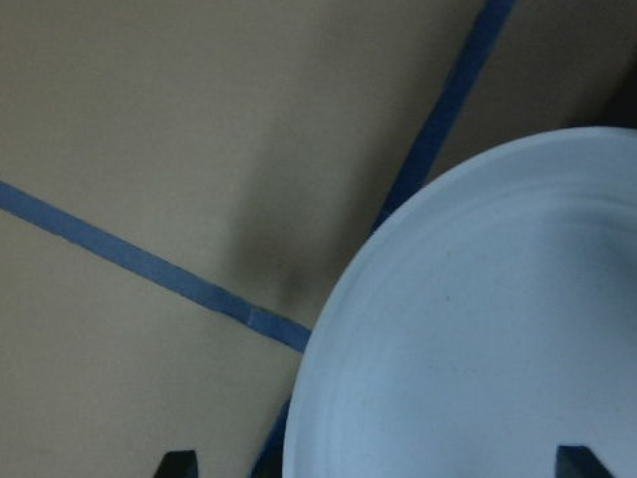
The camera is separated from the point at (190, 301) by 23.8cm.
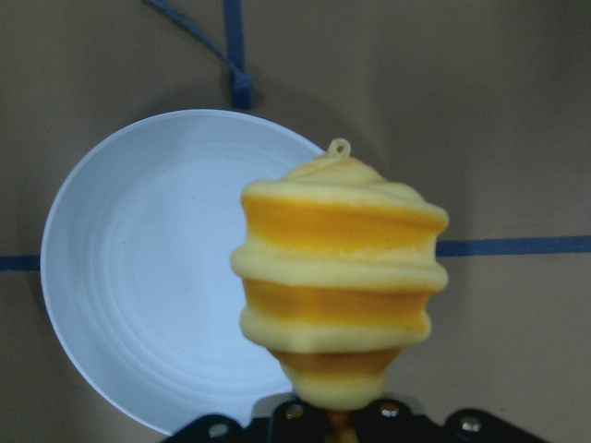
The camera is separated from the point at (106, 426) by 30.1cm.
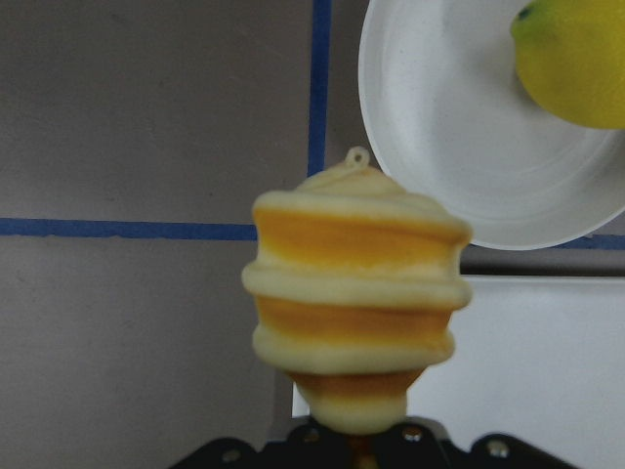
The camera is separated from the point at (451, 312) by 11.2cm.
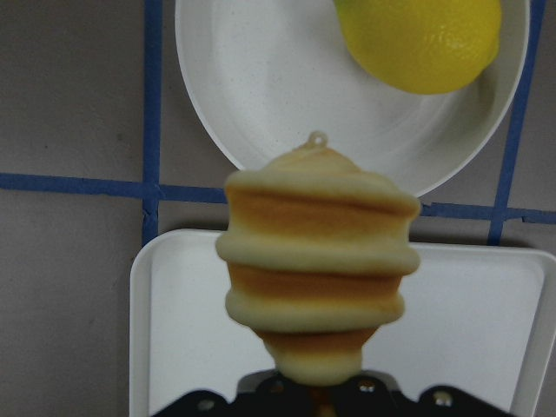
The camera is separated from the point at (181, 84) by 24.2cm.
